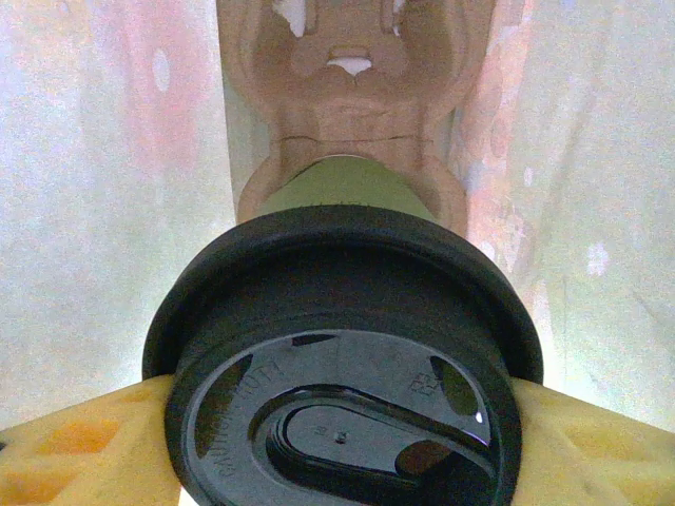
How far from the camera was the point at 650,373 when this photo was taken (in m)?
0.276

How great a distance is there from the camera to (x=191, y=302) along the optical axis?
0.084m

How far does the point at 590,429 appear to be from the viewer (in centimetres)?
7.1

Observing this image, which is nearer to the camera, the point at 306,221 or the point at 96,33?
the point at 306,221

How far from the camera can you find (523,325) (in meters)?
0.086

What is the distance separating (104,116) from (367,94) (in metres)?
0.141

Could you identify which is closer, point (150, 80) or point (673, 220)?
point (150, 80)

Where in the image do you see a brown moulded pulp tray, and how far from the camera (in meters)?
[353,63], 0.196 meters

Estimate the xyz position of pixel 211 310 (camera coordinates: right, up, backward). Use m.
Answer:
(-0.024, -0.011, -0.081)

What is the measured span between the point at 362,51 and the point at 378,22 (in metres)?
0.014

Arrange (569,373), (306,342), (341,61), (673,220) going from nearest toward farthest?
1. (306,342)
2. (341,61)
3. (673,220)
4. (569,373)

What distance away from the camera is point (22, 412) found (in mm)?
313

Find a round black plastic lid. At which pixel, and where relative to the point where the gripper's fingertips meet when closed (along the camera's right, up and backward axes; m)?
[347,316], offset (0.001, 0.023, 0.024)

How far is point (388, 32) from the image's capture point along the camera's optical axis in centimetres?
19.1

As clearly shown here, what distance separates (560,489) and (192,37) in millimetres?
223

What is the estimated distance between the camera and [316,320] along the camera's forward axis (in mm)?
70

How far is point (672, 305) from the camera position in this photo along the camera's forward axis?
0.263 m

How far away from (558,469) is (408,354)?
30mm

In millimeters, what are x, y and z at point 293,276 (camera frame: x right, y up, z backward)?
(-8, -4, -78)
